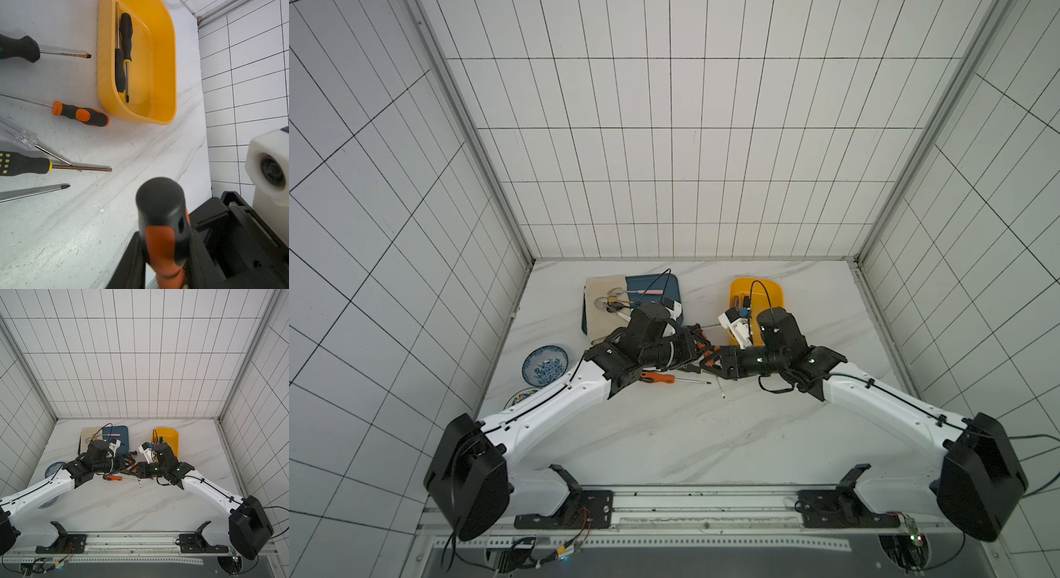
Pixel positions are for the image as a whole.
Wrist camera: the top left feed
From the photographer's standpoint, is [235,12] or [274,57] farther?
[235,12]

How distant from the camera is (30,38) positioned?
206 mm

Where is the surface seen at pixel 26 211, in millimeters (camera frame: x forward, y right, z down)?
(216, -143, 77)

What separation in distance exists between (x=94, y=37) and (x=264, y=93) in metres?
0.557

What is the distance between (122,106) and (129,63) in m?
0.136

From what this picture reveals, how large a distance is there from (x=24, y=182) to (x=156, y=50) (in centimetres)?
34.6

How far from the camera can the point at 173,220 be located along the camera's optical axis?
2.44 inches

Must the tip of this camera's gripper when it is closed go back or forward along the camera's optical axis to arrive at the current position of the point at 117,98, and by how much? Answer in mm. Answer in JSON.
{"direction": "forward", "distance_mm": 149}

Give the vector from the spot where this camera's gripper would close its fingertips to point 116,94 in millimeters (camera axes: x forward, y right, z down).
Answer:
(147, -50, -119)

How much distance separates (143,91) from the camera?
0.366 meters

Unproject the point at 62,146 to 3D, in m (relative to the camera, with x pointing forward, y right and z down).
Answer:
(0.249, -0.116, 0.003)

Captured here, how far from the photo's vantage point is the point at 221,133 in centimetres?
64.4

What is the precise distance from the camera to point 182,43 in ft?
1.699

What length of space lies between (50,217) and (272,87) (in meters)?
0.683

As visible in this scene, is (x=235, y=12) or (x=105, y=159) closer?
(x=105, y=159)

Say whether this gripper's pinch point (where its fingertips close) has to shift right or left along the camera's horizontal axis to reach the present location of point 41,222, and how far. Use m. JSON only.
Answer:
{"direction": "left", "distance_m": 0.143}

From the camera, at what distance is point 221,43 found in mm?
609

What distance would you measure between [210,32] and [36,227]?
30.69 inches

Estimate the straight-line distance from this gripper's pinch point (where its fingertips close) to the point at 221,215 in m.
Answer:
0.064

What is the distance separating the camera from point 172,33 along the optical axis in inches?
13.69

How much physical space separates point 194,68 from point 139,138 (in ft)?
1.251

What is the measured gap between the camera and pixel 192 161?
53.2cm

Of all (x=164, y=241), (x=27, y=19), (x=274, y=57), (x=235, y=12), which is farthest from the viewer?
(x=235, y=12)

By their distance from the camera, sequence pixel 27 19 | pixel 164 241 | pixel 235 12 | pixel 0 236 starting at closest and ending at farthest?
pixel 164 241, pixel 0 236, pixel 27 19, pixel 235 12

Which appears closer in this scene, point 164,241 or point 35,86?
point 164,241

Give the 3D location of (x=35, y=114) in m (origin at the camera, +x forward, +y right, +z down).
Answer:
(0.227, -0.139, -0.037)

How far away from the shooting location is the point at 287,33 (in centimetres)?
46.6
